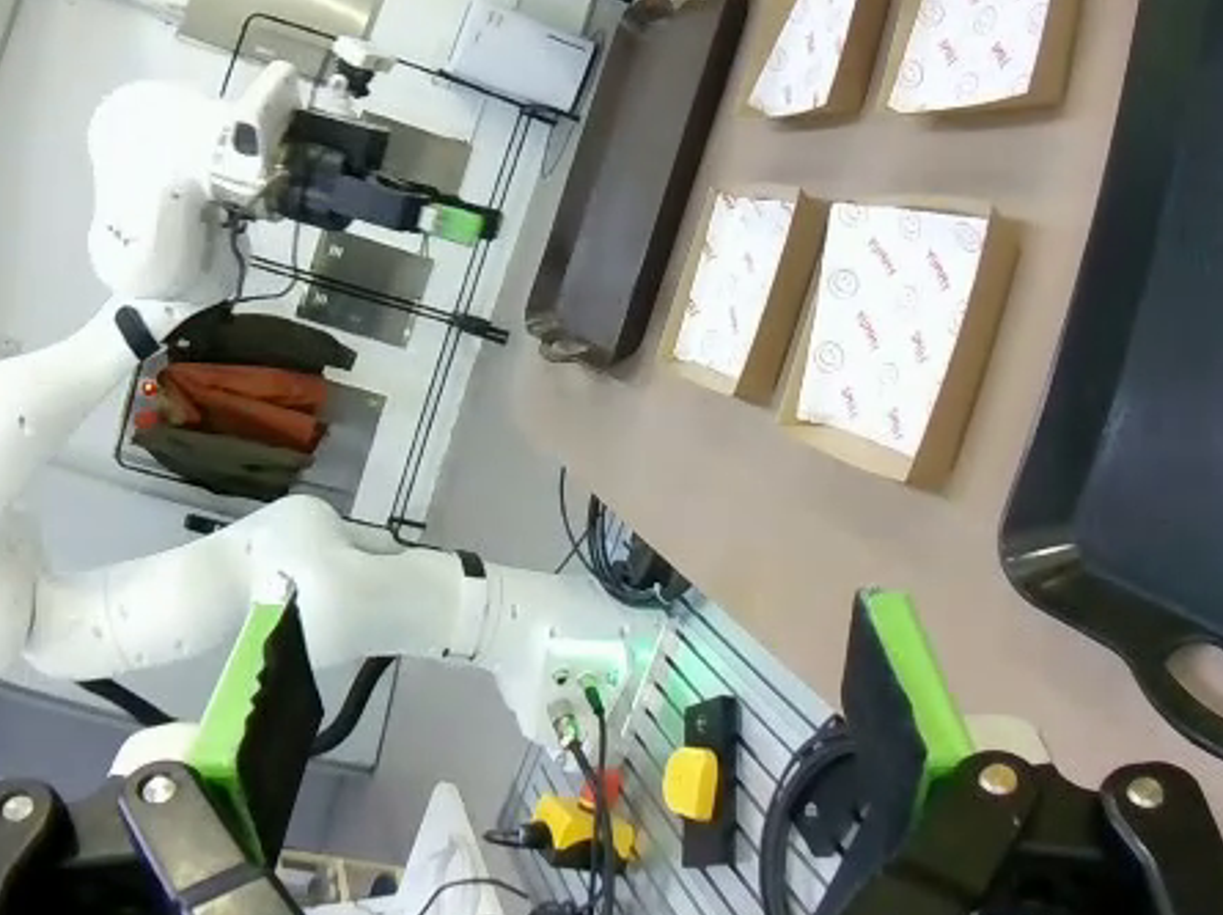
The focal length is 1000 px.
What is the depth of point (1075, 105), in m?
0.446
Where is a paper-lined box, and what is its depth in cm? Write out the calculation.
Position in the image: (757, 248)
Opposite edges: (709, 389), (776, 188)
Apparent span = sqrt((776 - 709)^2 + (389 - 188)^2) = 212 px
Physical span ≈ 14.8 cm
Depth = focal length * physical span / apparent span = 1000 * 14.8 / 212 = 69.8 cm
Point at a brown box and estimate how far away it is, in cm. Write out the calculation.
Position in the image: (776, 325)
Opposite edges: (709, 390), (776, 186)
Apparent span = sqrt((776 - 709)^2 + (390 - 186)^2) = 215 px
Physical span ≈ 15.0 cm
Depth = focal length * physical span / apparent span = 1000 * 15.0 / 215 = 69.8 cm
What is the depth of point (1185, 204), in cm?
36.3
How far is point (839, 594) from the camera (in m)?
0.524
